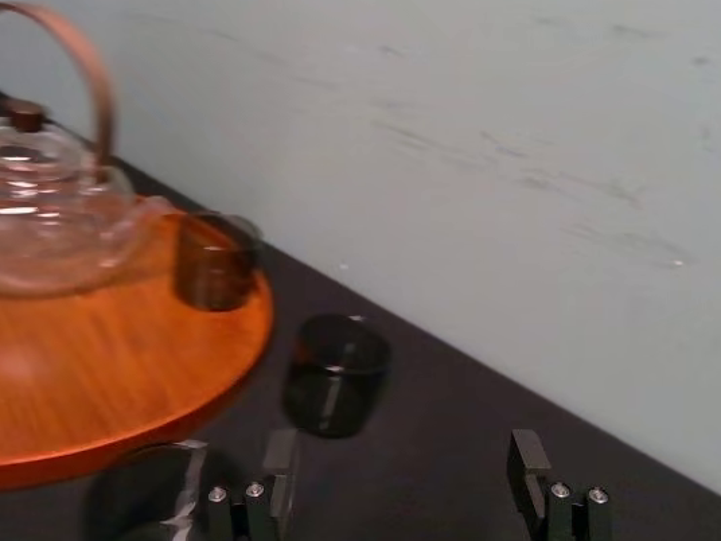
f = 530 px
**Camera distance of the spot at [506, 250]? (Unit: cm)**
I'd estimate 44.9 centimeters.

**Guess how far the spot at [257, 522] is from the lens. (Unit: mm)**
I'd say 145 millimeters.

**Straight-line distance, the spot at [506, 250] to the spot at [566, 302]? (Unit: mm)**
Around 66 millimeters, point to point.

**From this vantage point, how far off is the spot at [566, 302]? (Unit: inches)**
I'd say 17.0 inches.

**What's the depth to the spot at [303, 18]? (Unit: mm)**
491 millimeters, roughly.

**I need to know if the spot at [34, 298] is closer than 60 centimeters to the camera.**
Yes

